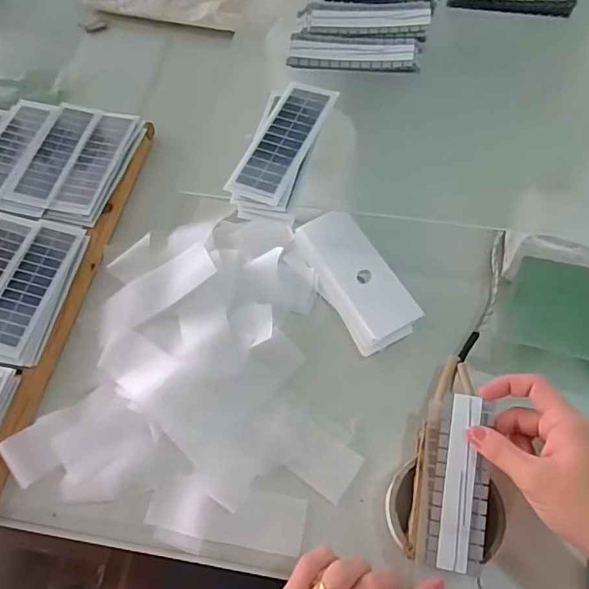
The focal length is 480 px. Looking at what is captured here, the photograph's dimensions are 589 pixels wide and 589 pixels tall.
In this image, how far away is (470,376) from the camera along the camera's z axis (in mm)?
416

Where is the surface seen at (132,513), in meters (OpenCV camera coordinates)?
(-0.136, 0.184, 0.405)

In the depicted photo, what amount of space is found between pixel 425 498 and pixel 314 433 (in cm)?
10.9

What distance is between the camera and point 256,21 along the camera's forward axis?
0.562 meters

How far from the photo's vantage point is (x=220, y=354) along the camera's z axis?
1.454ft

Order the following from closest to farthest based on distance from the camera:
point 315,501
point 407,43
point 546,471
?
point 546,471 < point 315,501 < point 407,43

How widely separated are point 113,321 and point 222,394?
0.453 ft

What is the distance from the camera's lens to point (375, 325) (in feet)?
1.470

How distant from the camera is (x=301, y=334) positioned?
18.69 inches

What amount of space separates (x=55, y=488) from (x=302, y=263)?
11.80 inches

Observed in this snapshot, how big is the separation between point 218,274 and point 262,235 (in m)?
0.065

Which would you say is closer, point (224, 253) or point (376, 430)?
point (376, 430)

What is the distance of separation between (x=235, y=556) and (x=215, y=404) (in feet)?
0.404

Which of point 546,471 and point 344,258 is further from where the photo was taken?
point 344,258

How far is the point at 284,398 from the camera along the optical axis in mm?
441

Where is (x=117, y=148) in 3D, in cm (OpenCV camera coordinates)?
(-20.2, -16.6, 56.3)

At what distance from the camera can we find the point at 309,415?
43.6 centimetres

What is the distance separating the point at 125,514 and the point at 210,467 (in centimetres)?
8.1

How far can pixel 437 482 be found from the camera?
0.362 metres

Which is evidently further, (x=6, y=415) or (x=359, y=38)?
(x=359, y=38)

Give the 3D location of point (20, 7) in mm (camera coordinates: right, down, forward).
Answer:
(-493, -517, 903)

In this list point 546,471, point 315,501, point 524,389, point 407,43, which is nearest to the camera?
point 546,471

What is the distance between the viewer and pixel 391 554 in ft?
1.259
